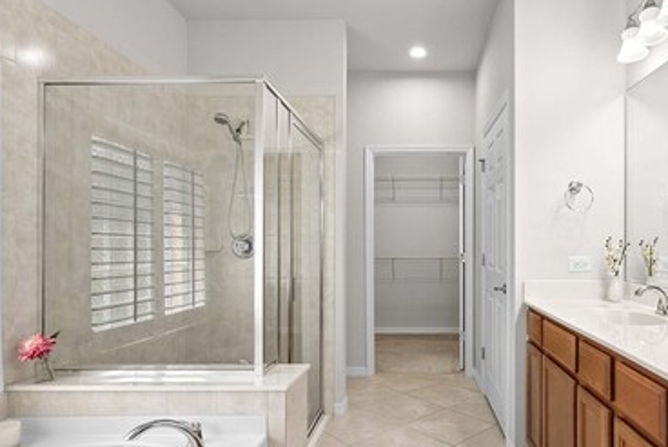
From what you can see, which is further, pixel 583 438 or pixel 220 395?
pixel 220 395

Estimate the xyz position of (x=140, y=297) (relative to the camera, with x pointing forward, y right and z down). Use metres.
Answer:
(2.35, -0.87, 0.36)

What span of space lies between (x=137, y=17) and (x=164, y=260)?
1514 mm

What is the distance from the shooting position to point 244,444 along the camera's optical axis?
1.76m

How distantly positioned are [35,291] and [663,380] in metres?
2.31

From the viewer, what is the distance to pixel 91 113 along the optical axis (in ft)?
7.53

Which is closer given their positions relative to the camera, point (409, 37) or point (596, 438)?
point (596, 438)

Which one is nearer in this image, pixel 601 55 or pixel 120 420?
pixel 120 420

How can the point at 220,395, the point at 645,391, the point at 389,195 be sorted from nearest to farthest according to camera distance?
the point at 645,391
the point at 220,395
the point at 389,195

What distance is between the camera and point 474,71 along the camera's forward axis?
4197 mm

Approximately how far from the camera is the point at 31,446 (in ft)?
6.14

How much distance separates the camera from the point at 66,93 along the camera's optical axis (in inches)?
88.8

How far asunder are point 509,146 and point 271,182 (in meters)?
1.34

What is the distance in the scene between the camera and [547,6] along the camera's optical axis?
2.43 meters

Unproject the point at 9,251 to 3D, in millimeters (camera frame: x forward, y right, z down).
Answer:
(2024, -1213, 122)

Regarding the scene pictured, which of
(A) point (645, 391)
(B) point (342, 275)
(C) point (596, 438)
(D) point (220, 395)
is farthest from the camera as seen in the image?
(B) point (342, 275)

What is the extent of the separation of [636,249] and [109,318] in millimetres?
2564

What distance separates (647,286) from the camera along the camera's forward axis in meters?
2.03

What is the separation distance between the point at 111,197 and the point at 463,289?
2768mm

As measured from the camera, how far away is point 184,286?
2339mm

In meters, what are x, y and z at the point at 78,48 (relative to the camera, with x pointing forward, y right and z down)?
(2.46, -1.14, -0.80)

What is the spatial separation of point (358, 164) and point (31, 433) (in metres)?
2.99

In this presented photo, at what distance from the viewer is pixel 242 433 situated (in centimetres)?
185
